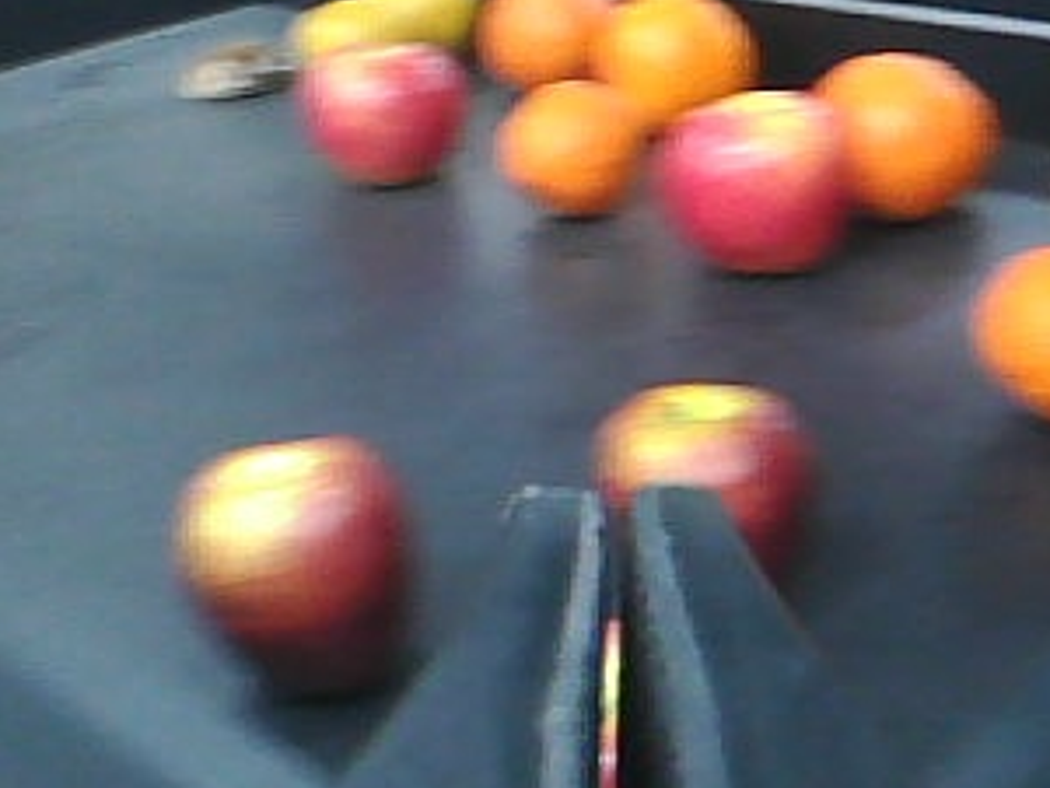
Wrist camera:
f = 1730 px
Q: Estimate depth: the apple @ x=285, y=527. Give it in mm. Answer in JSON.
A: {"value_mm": 547}
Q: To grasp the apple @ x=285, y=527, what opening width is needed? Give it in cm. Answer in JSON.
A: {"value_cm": 7.0}
